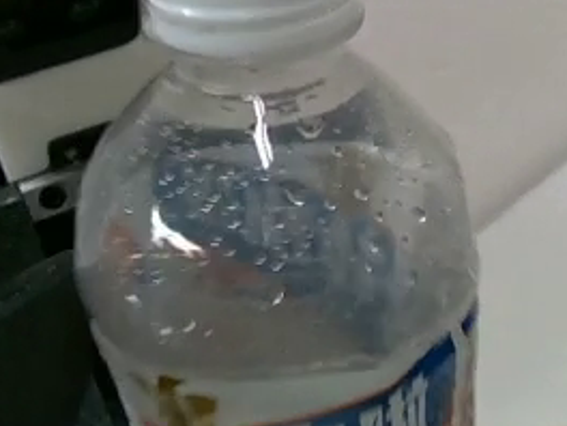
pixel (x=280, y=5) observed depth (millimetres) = 117
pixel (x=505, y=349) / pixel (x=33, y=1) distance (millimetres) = 664
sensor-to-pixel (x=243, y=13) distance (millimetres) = 117
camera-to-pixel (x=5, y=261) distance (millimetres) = 198
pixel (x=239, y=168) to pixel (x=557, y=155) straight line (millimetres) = 834
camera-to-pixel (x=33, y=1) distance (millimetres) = 184
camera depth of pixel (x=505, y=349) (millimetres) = 772
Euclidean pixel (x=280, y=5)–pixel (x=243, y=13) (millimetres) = 5
